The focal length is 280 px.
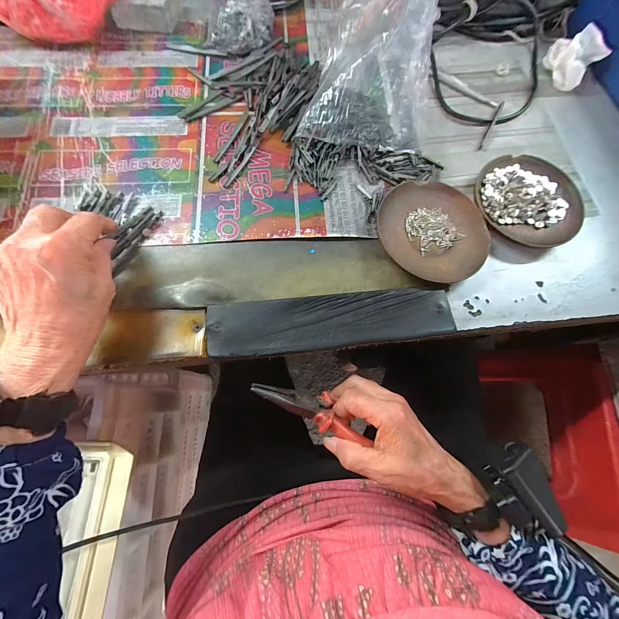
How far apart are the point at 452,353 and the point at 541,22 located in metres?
0.49

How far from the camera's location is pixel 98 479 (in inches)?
12.47

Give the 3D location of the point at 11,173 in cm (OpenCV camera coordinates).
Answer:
(-32.4, -14.8, 30.7)

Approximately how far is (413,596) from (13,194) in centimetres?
50.4

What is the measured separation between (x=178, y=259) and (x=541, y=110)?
480 mm

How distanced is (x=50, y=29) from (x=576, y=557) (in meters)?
0.79

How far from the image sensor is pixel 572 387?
43.8cm

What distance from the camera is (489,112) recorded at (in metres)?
0.36

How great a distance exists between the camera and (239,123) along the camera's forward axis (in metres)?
0.34

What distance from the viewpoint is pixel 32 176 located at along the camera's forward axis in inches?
12.05

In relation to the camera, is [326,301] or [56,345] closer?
[56,345]

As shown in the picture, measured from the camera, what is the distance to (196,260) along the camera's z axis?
0.28 m

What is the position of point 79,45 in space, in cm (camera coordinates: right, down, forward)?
(-30.1, -34.5, 37.0)

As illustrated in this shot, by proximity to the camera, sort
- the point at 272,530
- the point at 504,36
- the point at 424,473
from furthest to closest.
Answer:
the point at 504,36 → the point at 272,530 → the point at 424,473

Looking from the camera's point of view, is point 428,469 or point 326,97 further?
point 326,97

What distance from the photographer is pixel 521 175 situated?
31.6cm

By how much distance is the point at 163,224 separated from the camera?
29.4 centimetres

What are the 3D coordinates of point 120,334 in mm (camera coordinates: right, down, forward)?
(-172, 23, 257)

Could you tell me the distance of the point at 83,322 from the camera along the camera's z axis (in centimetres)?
20.3

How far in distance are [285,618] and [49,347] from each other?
0.24 m

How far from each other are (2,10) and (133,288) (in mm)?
391

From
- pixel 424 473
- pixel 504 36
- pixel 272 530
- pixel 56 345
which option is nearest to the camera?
pixel 56 345

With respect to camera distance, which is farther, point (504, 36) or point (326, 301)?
point (504, 36)
